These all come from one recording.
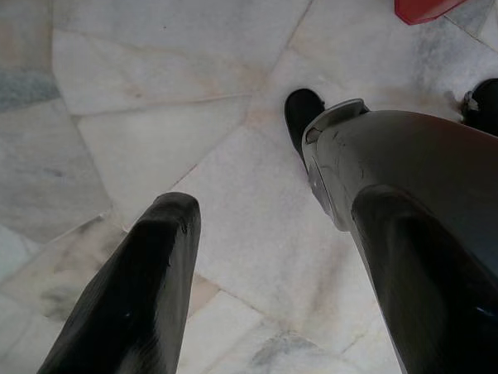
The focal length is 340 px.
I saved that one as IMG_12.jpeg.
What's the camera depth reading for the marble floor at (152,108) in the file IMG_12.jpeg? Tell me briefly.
Looks like 60.9 centimeters.
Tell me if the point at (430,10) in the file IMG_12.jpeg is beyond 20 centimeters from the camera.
Yes
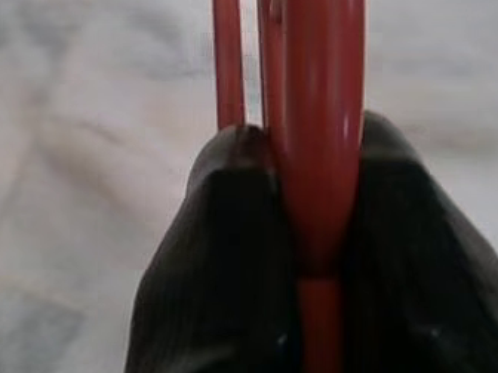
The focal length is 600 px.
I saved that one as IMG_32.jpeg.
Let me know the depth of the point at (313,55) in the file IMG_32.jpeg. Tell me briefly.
Looks like 6.4 centimeters.
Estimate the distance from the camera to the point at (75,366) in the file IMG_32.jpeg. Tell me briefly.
About 67.4 centimeters.
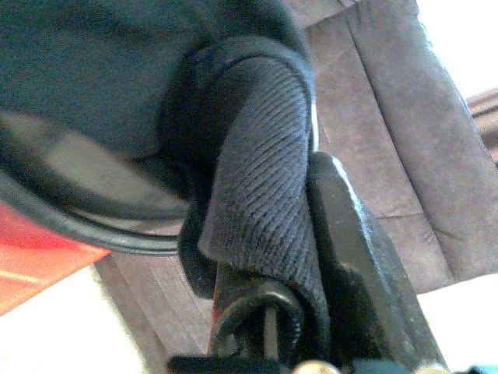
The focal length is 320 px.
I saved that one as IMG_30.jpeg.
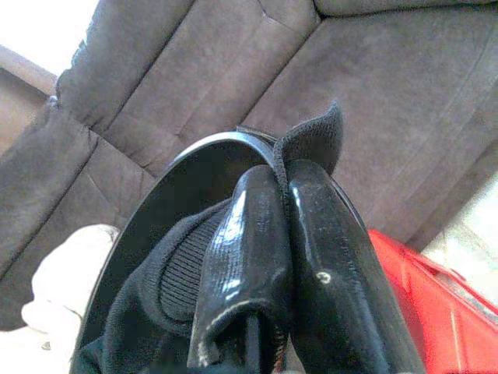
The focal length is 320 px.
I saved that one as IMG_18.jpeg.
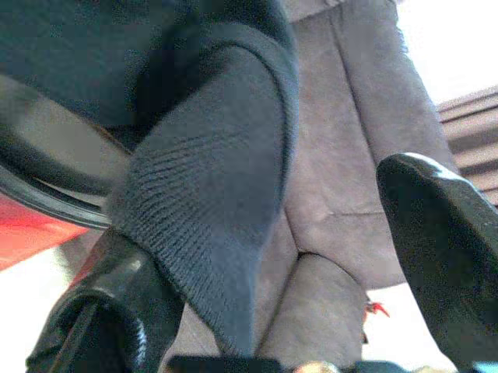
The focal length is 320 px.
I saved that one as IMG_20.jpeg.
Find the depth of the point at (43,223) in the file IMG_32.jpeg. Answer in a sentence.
That's 68.8 centimeters.
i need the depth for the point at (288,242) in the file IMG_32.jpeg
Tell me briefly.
Roughly 6.4 centimeters from the viewpoint.
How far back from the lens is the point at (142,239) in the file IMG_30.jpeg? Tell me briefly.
Roughly 19.4 centimeters from the viewpoint.
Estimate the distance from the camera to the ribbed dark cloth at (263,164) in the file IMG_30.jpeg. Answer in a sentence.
It's roughly 6.0 centimeters from the lens.
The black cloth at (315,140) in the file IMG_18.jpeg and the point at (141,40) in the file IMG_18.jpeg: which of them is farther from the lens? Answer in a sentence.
That would be the point at (141,40) in the file IMG_18.jpeg.
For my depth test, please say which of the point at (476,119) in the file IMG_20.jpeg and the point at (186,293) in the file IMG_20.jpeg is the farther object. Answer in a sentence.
I'd go with the point at (476,119) in the file IMG_20.jpeg.
